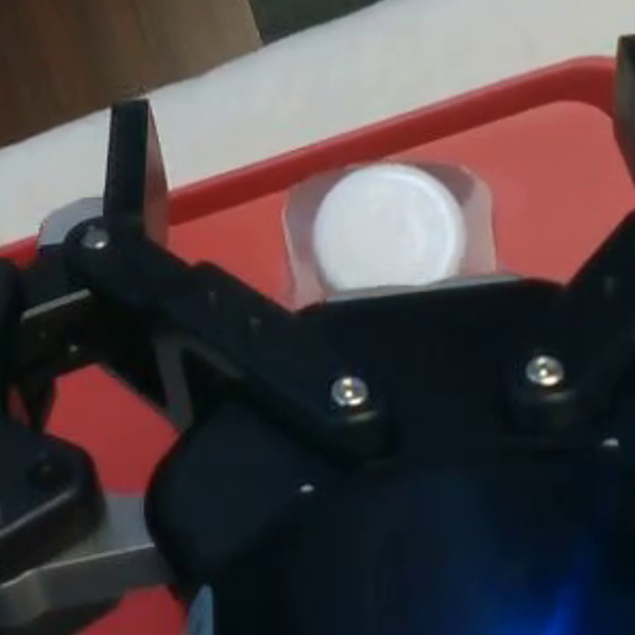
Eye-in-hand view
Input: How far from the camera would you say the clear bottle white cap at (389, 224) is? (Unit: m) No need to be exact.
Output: 0.27 m.
